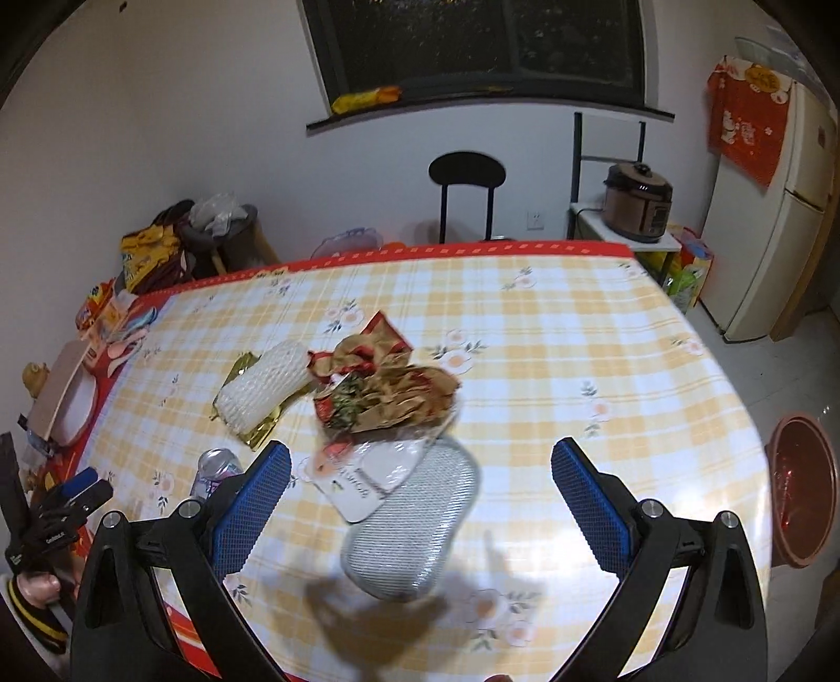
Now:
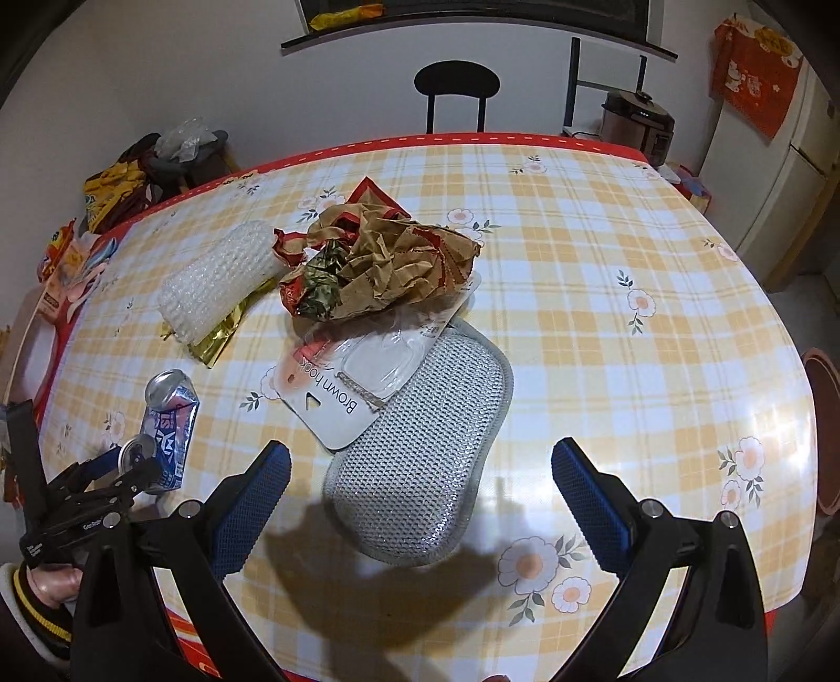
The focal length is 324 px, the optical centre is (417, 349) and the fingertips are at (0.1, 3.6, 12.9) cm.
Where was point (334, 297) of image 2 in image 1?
[354, 417]
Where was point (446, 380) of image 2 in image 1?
[433, 479]
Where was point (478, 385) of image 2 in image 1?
[456, 483]
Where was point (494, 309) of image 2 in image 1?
[475, 422]
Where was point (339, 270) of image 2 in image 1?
[357, 398]
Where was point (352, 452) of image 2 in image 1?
[365, 525]
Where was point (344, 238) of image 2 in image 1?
[362, 366]
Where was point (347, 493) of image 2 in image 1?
[360, 552]
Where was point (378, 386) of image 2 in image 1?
[384, 480]
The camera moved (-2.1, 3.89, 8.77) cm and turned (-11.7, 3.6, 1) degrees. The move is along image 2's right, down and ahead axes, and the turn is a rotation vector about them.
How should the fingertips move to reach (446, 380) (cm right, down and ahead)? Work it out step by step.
In image 1: (433, 479)
Lens distortion: small
Without the rotation = (433, 479) rotated by (11.7, -3.6, -1) degrees = (414, 407)
Parallax in x = 414 - 446 = -32 px
Pixels from centre = 414 - 417 = -3 px
Depth = (focal length * move right - pixels from centre * move ahead) / parallax = (324 * (-2.1) - (-3) * 8.77) / (-32) = (-680.4 - (-26.31)) / (-32) = -654.09 / (-32) = 20.4 cm
Right of the camera = (x - centre x) * depth / focal length = (446 - 417) * 20.4 / 324 = 1.8 cm
Down from the camera = (y - centre y) * depth / focal length = (380 - 349) * 20.4 / 324 = 2.0 cm
Offset = (right, down, depth) - fingertips = (1.8, 2.0, 20.4) - (0.1, 3.6, 12.9) = (1.7, -1.6, 7.5) cm
If I closed now, would that point be between the fingertips? no
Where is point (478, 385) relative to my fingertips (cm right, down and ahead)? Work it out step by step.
In image 1: (456, 483)
Lens distortion: too large to triangulate
Estimated depth ~ 20.5 cm
Right of the camera = (x - centre x) * depth / focal length = (478 - 417) * 20.5 / 324 = 3.9 cm
Down from the camera = (y - centre y) * depth / focal length = (385 - 349) * 20.5 / 324 = 2.3 cm
Offset = (right, down, depth) - fingertips = (3.9, 2.3, 20.5) - (0.1, 3.6, 12.9) = (3.8, -1.3, 7.6) cm
If I closed now, would that point be between the fingertips? no
